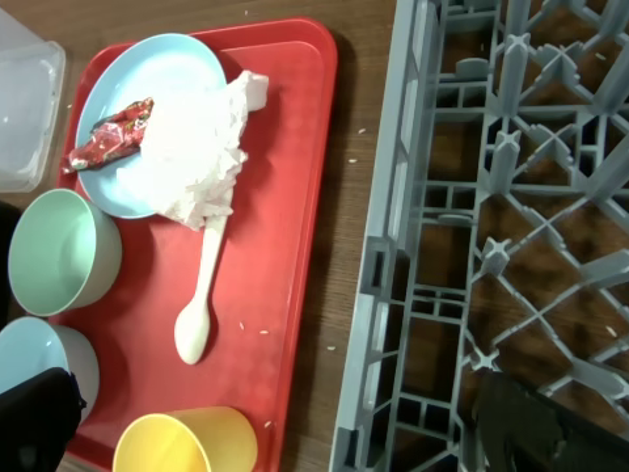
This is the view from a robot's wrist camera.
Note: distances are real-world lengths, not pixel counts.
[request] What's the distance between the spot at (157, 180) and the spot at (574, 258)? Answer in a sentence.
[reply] The direct distance between the spot at (157, 180) and the spot at (574, 258) works out to 31.4 cm.
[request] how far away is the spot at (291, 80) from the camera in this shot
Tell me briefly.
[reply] The scene depth at the spot at (291, 80) is 36.5 cm.
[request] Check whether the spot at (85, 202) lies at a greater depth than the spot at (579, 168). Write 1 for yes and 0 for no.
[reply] 1
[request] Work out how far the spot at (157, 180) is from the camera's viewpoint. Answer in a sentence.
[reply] Seen from the camera, the spot at (157, 180) lies at a depth of 36.5 cm.
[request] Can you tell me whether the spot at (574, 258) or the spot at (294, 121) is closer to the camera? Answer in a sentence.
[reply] For the spot at (574, 258) versus the spot at (294, 121), closer to the camera is the spot at (574, 258).
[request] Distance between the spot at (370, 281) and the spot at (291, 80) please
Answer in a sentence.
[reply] The direct distance between the spot at (370, 281) and the spot at (291, 80) works out to 22.0 cm.
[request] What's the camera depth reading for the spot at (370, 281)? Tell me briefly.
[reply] The spot at (370, 281) sits 21.8 cm from the camera.
